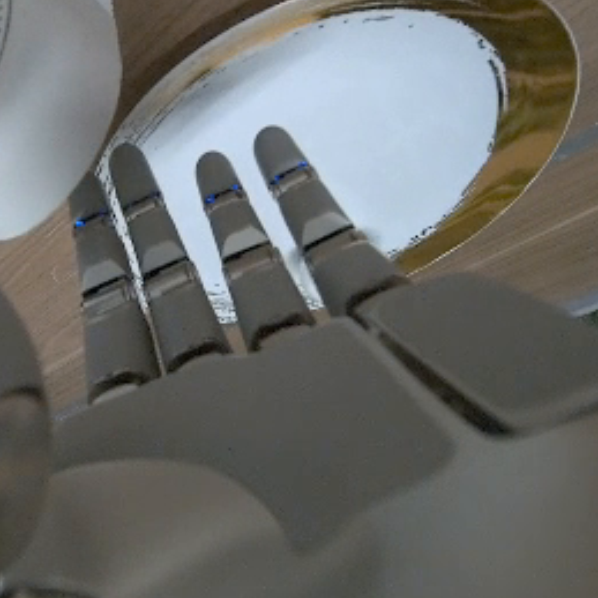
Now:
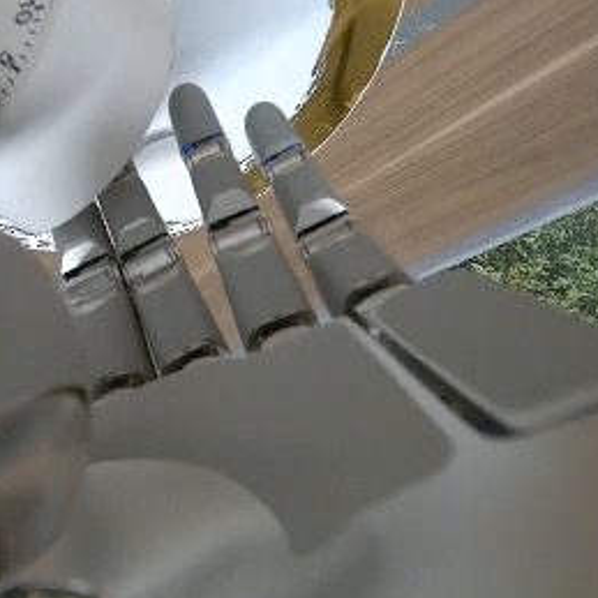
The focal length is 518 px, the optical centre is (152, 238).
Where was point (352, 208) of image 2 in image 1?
hidden
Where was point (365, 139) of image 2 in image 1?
[491, 233]
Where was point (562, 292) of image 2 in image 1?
out of view
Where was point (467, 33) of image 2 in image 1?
[593, 158]
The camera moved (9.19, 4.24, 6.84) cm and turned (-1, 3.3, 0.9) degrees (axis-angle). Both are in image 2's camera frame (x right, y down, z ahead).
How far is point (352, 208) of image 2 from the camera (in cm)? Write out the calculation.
In image 1: hidden, so can't triangulate
Estimated depth ≈ 38.5 cm
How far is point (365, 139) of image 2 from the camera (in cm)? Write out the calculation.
In image 1: (491, 233)
Lens distortion: small, but non-square pixels can throw off triangulation
Estimated depth ≈ 32.3 cm
